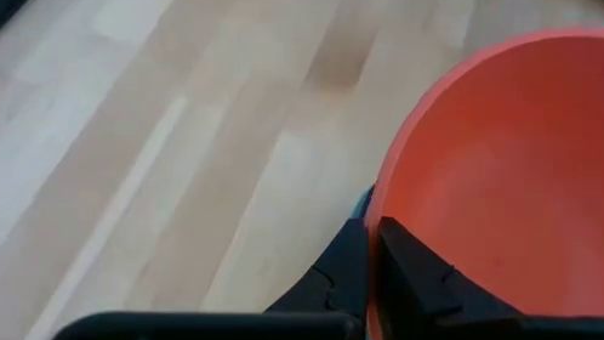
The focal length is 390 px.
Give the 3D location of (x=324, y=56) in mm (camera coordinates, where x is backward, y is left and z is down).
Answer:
(-391, -23, -113)

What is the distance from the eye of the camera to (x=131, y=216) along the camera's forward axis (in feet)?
1.01

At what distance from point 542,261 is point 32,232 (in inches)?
12.74

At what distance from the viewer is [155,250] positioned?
303 millimetres

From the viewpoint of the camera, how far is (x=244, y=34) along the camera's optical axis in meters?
0.39

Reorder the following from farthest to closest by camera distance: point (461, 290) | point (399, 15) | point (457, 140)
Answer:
point (399, 15) > point (457, 140) > point (461, 290)

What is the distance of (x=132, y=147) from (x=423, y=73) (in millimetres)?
287

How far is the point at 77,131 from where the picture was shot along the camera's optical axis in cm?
32.7

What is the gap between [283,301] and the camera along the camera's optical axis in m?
0.06

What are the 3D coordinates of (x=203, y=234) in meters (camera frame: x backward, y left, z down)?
(-0.312, 0.076, 0.050)

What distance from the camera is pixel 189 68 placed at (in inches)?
14.27

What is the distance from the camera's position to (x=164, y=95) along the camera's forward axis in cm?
34.9

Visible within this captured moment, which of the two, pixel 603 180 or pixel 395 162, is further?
pixel 603 180

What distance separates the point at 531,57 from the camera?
125 millimetres

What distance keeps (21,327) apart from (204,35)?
27.0cm

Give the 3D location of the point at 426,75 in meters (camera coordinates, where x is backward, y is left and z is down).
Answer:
(-0.402, -0.131, -0.099)

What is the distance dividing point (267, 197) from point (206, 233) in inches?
2.19

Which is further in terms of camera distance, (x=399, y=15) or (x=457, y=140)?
(x=399, y=15)

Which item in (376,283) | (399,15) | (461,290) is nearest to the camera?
(461,290)

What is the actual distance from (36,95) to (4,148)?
50mm

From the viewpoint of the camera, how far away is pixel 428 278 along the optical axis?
69 millimetres

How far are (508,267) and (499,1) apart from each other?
0.43m

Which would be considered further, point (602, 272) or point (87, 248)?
point (87, 248)
